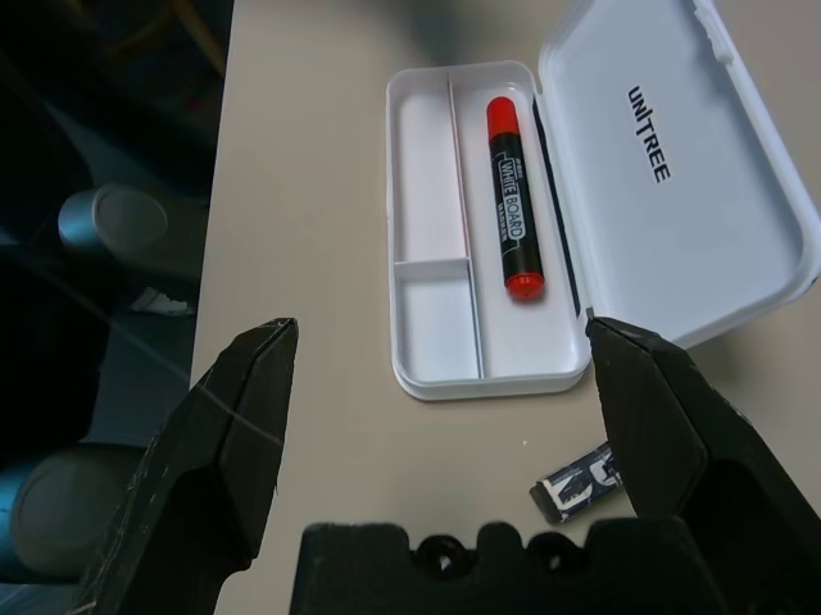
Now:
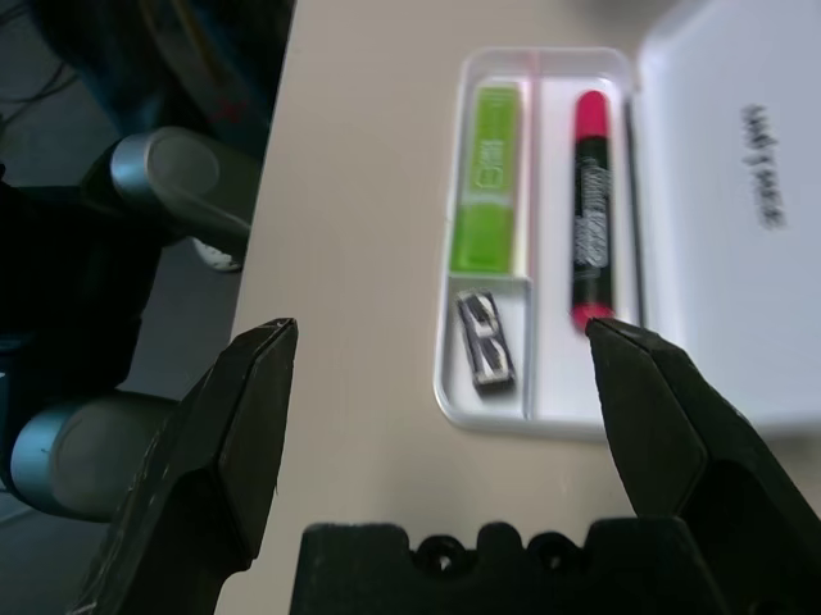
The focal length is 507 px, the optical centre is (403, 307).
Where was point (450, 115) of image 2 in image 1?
[380, 131]
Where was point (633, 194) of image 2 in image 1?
[548, 177]
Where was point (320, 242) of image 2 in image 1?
[272, 254]
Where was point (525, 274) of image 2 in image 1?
[464, 256]
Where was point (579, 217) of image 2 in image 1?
[500, 202]
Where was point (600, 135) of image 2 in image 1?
[512, 131]
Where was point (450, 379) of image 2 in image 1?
[409, 356]
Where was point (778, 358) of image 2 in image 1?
[681, 282]
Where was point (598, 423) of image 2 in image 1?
[546, 375]
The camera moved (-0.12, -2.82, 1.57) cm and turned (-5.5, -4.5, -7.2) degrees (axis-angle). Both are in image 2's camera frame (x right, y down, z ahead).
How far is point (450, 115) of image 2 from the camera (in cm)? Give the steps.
In image 1: (380, 131)
Lens distortion: small
With the camera's turn undone = (380, 131) rotated by (5.5, 4.5, 7.2) degrees = (446, 75)
Shift in y = 75 - 115 = -40 px
Pixels from centre = 75 - 307 = -232 px
Depth = (focal length * move down - pixels from centre * move ahead) / shift = (507 * (-2.82) - (-232) * 1.57) / (-40) = (-1429.74 - (-364.24)) / (-40) = -1065.5 / (-40) = 26.6 cm
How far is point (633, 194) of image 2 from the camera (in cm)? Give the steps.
In image 1: (548, 177)
Lens distortion: small
With the camera's turn undone = (548, 177) rotated by (5.5, 4.5, 7.2) degrees = (616, 142)
Shift in y = 142 - 194 = -52 px
Pixels from centre = 142 - 307 = -165 px
Depth = (focal length * move down - pixels from centre * move ahead) / shift = (507 * (-2.82) - (-165) * 1.57) / (-52) = (-1429.74 - (-259.05)) / (-52) = -1170.69 / (-52) = 22.5 cm
